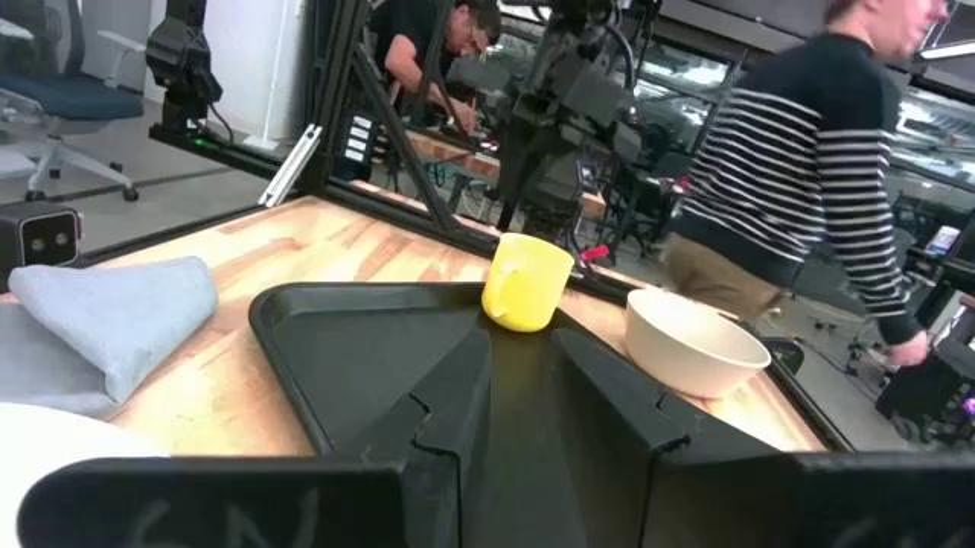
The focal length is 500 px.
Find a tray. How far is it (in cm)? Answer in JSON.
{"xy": [584, 419], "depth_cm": 8.3}
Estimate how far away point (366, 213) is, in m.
0.77
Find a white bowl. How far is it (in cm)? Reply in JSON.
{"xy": [698, 366], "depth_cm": 51.3}
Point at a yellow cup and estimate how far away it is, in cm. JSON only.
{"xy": [533, 265], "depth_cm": 51.7}
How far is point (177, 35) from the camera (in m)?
0.70
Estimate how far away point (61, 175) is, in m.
2.42
